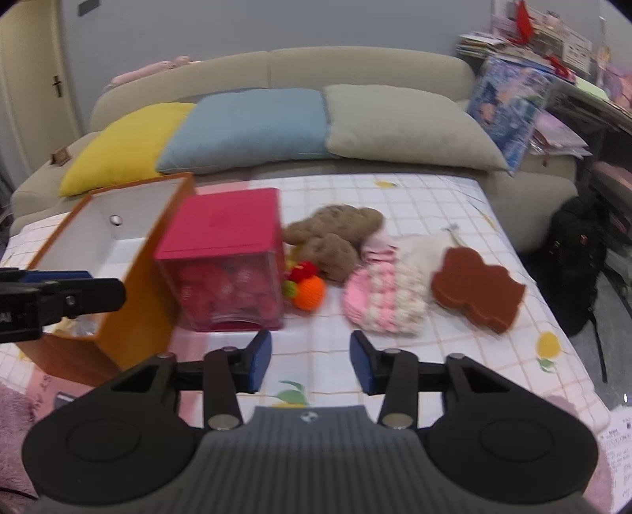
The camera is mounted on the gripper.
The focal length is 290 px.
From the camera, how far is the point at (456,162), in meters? about 0.631 metres
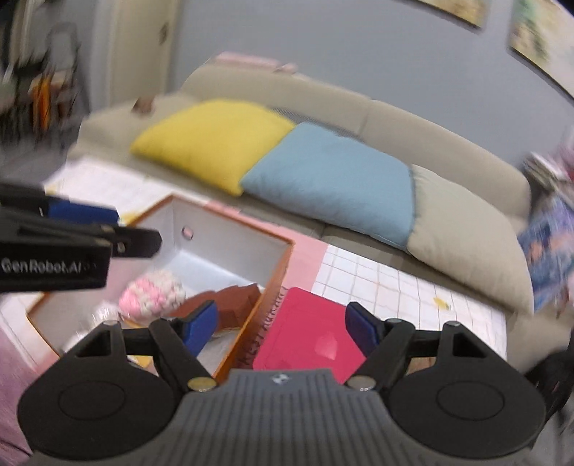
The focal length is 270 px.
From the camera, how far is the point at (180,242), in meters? about 0.478 metres
